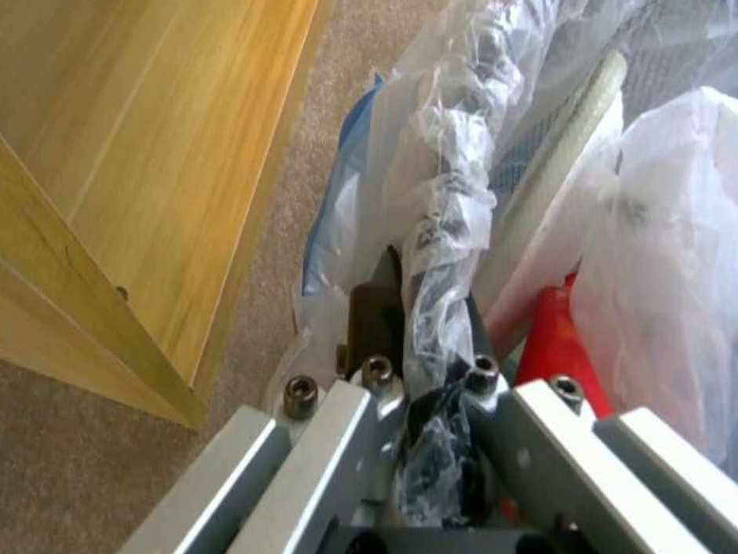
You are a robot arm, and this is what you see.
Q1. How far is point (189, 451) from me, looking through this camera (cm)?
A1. 36.2 centimeters.

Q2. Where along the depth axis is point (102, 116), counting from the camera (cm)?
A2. The camera is 34.0 centimeters from point (102, 116).

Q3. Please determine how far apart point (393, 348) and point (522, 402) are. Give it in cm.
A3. Roughly 3.7 centimeters.

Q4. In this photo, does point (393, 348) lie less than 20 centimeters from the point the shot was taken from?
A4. yes

